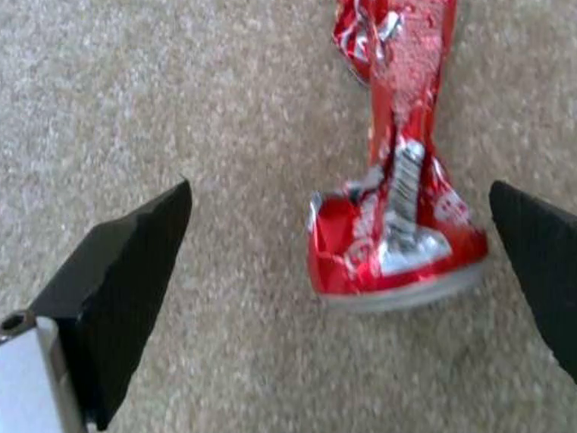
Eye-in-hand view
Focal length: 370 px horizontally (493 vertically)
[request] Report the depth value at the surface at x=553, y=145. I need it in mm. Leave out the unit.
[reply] 132
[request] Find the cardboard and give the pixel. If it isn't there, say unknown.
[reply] unknown
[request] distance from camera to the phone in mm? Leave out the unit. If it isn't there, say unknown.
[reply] unknown
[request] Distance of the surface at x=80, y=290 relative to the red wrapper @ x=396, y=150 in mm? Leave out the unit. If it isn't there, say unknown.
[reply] 94
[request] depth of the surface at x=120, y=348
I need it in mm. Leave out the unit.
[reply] 83
